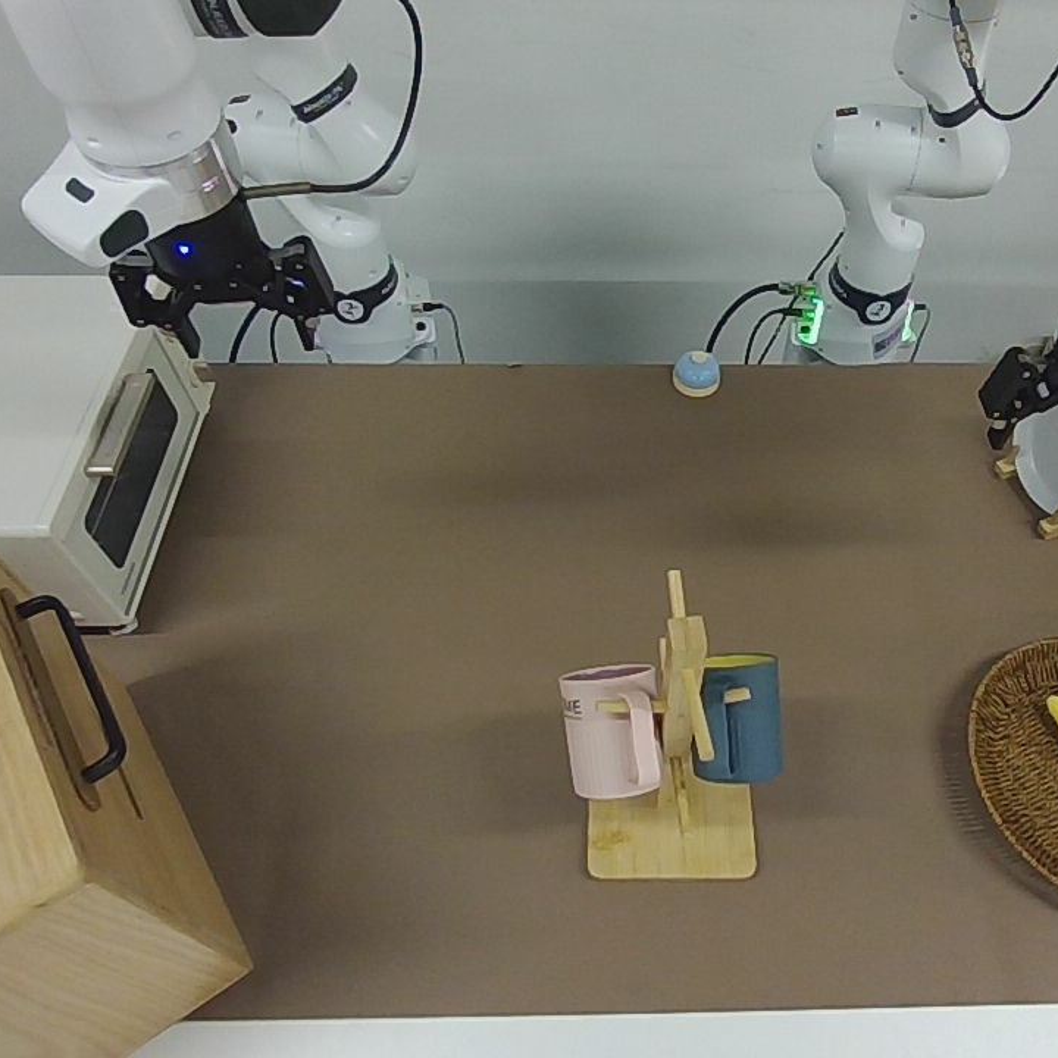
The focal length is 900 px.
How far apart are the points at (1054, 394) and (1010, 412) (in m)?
0.038
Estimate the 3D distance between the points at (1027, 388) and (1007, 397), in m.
0.032
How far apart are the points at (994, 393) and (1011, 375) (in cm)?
3.8
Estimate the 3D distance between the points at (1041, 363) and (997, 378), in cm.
3.6
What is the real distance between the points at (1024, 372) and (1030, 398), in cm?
4.3
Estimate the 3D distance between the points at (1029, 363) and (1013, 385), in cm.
2.1
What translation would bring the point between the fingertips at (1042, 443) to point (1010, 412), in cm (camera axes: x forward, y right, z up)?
-4.9, -5.0, 2.2
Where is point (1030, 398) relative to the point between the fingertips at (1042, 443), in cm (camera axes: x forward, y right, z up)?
-5.8, -3.7, 3.2
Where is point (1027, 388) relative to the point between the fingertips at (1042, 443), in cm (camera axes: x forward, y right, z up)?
-5.3, -3.7, 4.1
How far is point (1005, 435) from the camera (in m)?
0.791
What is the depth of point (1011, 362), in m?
0.738
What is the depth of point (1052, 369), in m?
0.731
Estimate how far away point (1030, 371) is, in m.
0.726
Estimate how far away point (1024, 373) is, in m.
0.727
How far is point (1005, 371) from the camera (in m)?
0.746
